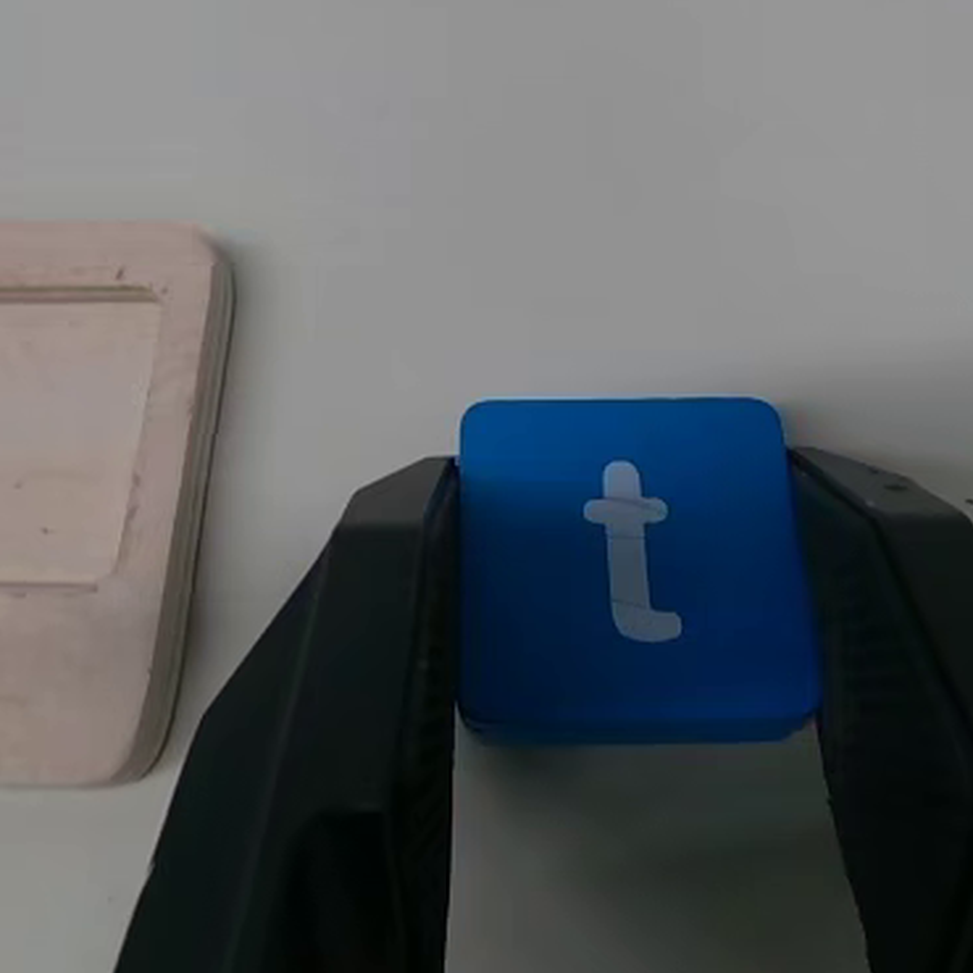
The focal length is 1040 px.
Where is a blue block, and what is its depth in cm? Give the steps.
Pixel: (629, 561)
Edges: (640, 401), (640, 740)
Size in pixels = 740 - 401 = 339 px
Real size ≈ 3.4 cm
Distance = focal length · real size / size in pixels = 1040 · 3.4 / 339 = 10.4 cm
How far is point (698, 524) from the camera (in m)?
0.10
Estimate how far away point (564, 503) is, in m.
0.10
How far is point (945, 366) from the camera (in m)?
0.12
